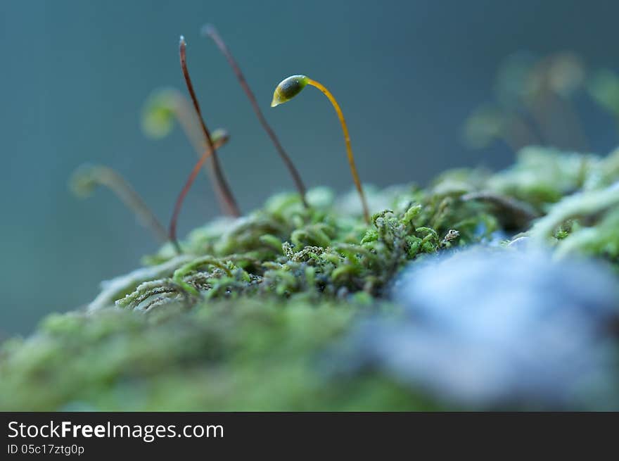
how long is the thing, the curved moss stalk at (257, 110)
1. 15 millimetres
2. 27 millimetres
1
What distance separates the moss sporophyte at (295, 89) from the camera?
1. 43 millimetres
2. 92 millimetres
1
